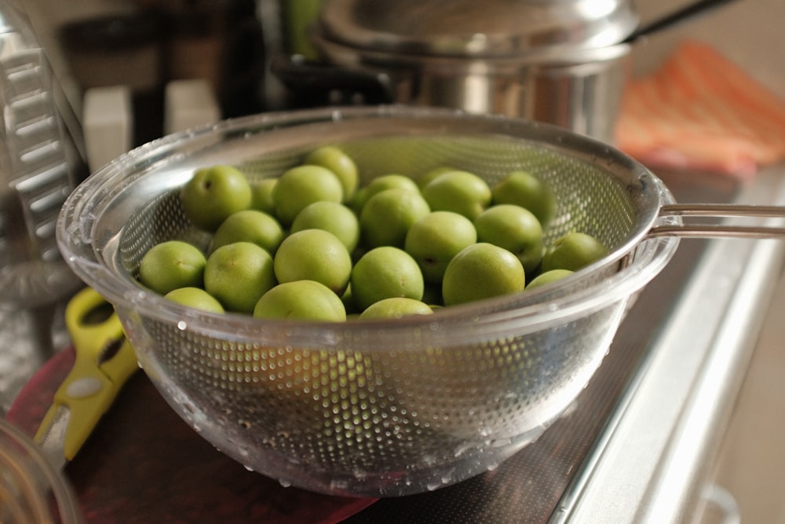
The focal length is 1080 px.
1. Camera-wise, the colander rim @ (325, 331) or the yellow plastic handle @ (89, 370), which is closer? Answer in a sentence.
Of the colander rim @ (325, 331) and the yellow plastic handle @ (89, 370), the camera is closer to the colander rim.
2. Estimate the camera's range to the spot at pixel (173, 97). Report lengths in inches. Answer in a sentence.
Looking through the camera, the spot at pixel (173, 97) is about 28.7 in away.
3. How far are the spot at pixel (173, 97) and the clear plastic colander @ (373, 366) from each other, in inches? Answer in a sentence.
The straight-line distance between the spot at pixel (173, 97) and the clear plastic colander @ (373, 366) is 15.2 in.
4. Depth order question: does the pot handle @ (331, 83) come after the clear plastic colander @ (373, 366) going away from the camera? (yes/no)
yes
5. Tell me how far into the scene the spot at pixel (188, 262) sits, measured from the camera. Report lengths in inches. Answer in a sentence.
The distance from the camera to the spot at pixel (188, 262) is 18.9 in.
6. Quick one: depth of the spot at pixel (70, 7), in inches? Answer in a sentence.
The distance from the camera to the spot at pixel (70, 7) is 27.8 in.
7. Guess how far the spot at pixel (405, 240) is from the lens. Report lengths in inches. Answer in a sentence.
The depth of the spot at pixel (405, 240) is 20.3 in.
